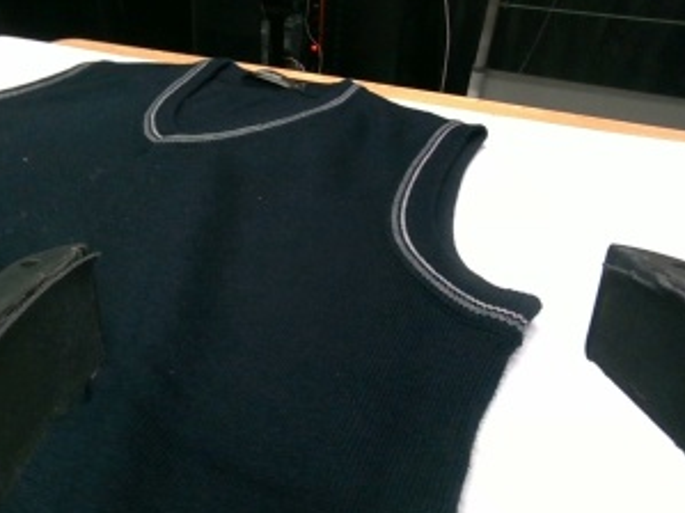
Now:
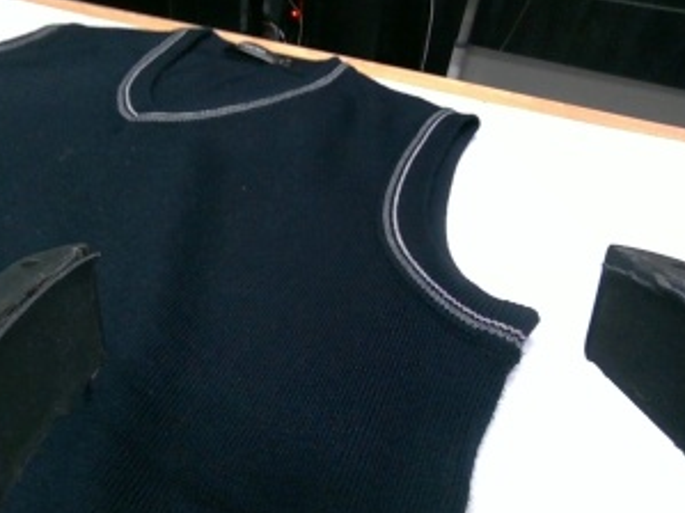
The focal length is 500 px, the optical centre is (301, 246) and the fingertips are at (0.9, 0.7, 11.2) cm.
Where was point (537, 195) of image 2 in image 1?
[544, 197]
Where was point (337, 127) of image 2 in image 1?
[350, 141]
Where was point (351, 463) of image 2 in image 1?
[355, 431]
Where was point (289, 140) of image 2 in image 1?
[304, 155]
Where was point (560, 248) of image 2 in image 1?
[565, 244]
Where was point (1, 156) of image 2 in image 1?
[38, 177]
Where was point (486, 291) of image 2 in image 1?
[490, 282]
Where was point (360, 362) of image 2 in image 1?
[366, 345]
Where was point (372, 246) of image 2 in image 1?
[380, 244]
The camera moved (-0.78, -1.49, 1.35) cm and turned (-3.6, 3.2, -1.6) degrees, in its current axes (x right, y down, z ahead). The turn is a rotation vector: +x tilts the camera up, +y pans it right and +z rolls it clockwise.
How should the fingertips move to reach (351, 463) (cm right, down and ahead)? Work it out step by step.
Same point in image 1: (355, 431)
Lens distortion: small
Without the rotation = (355, 431) rotated by (3.6, -3.2, 1.6) degrees = (321, 396)
Parallax in y = 396 − 463 = -67 px
Pixels from centre = 396 − 246 = 150 px
Depth = (focal length × move down − pixels from centre × move ahead) ÷ parallax = (500 × (-1.49) − 150 × 1.35) ÷ (-67) = (-745 − 202.5) ÷ (-67) = -947.5 ÷ (-67) = 14.1 cm
Right of the camera = (x − centre x) × depth ÷ focal length = (351 − 301) × 14.1 ÷ 500 = 1.4 cm
Down from the camera = (y − centre y) × depth ÷ focal length = (463 − 246) × 14.1 ÷ 500 = 6.1 cm
Offset = (right, down, depth) − fingertips = (1.4, 6.1, 14.1) − (0.9, 0.7, 11.2) = (0.5, 5.4, 2.9) cm
Between the fingers? no
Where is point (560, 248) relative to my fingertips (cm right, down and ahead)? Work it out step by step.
Same point in image 1: (565, 244)
Lens distortion: small
Without the rotation = (565, 244) rotated by (3.6, -3.2, 1.6) degrees = (531, 220)
Parallax in x = 531 − 560 = -29 px
Pixels from centre = 531 − 301 = 230 px
Depth = (focal length × move right − pixels from centre × move ahead) ÷ parallax = (500 × (-0.78) − 230 × 1.35) ÷ (-29) = (-390 − 310.5) ÷ (-29) = -700.5 ÷ (-29) = 24.2 cm
Right of the camera = (x − centre x) × depth ÷ focal length = (560 − 301) × 24.2 ÷ 500 = 12.5 cm
Down from the camera = (y − centre y) × depth ÷ focal length = (248 − 246) × 24.2 ÷ 500 = 0.1 cm
Offset = (right, down, depth) − fingertips = (12.5, 0.1, 24.2) − (0.9, 0.7, 11.2) = (11.6, -0.6, 13.0) cm
Between the fingers? no
